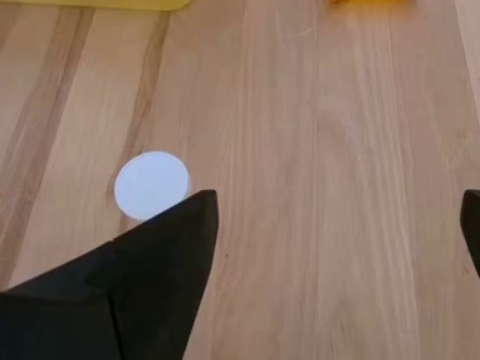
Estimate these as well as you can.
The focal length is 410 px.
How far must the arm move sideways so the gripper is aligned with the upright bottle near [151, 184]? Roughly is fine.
Left by 0.06 m
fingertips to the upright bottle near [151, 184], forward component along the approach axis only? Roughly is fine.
0.03 m
